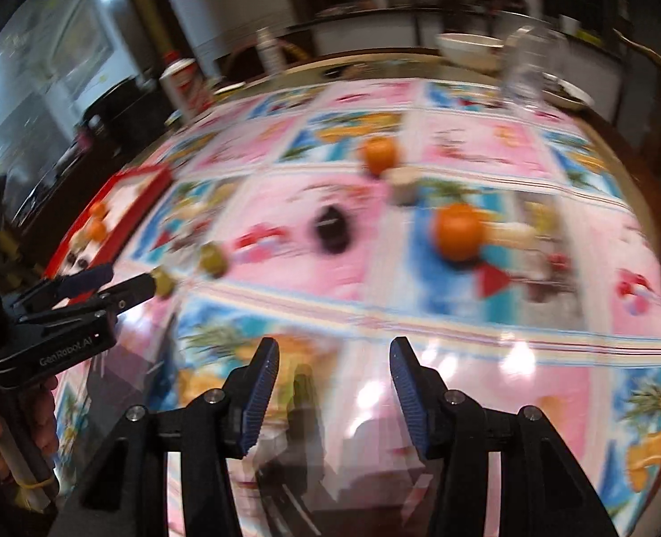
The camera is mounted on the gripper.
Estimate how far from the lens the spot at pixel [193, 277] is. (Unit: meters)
0.207 meters

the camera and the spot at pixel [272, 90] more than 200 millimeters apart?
yes

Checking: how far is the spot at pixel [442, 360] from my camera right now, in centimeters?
13.0 centimeters

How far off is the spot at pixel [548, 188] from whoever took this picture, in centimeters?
17.7 centimeters

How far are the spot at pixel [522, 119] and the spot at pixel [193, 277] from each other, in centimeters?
41.5 centimeters

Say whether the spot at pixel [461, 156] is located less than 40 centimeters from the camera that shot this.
yes

